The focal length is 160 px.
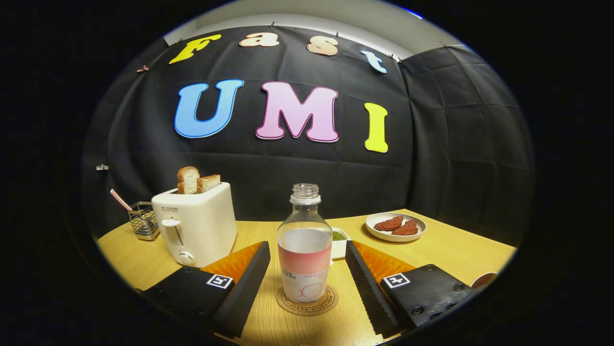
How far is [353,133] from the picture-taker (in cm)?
68.9

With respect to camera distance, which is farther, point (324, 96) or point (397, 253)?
point (324, 96)

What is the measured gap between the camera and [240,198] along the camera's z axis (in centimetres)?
53.9

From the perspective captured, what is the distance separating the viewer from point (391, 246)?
0.34 m

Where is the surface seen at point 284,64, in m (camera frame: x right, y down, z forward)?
(-0.126, -0.609, 0.533)

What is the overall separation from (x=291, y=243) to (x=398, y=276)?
0.10 m

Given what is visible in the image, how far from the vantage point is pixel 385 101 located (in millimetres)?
760

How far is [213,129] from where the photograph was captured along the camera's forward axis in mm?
477

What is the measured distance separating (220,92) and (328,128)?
0.50m

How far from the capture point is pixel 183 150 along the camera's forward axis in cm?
44.1

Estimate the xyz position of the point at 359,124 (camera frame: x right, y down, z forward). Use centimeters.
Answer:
(23.2, -30.6, 69.9)

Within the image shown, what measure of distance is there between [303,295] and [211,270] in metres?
0.13

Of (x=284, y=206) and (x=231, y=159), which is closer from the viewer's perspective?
(x=231, y=159)

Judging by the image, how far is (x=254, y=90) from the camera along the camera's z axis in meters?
0.51

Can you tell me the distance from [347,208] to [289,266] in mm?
610

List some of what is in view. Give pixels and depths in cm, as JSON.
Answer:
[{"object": "black cloth wall", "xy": [431, 158], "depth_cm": 77.4}]

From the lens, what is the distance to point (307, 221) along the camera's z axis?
14.4cm

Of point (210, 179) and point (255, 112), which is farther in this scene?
point (255, 112)
